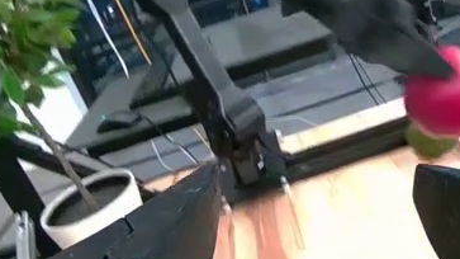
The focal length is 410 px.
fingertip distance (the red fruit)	285 millimeters.
